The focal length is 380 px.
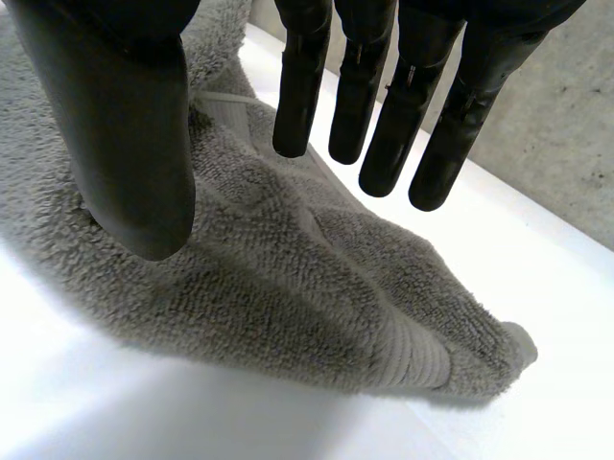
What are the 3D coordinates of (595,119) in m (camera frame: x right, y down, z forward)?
(0.410, -0.151, 0.526)

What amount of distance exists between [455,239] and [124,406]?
34.1 centimetres

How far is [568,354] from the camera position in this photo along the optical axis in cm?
30.6

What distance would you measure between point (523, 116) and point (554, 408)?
0.468 meters

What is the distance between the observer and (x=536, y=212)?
54.6 centimetres

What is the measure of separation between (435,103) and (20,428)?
0.682 metres

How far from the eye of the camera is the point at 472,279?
1.174 feet

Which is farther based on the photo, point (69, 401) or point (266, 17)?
point (266, 17)

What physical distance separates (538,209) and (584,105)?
0.512 ft

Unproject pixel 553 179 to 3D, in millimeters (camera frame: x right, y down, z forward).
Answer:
(380, -72, 571)

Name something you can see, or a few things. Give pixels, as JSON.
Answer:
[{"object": "towel", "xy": [289, 269]}]

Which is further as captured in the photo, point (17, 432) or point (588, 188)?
point (588, 188)

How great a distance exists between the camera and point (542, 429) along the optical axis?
242mm

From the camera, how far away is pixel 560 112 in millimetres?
549

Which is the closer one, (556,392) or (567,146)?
(556,392)

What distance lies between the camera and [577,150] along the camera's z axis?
0.545 meters

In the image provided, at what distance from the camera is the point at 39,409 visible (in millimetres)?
165

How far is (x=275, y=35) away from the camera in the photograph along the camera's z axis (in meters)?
0.850
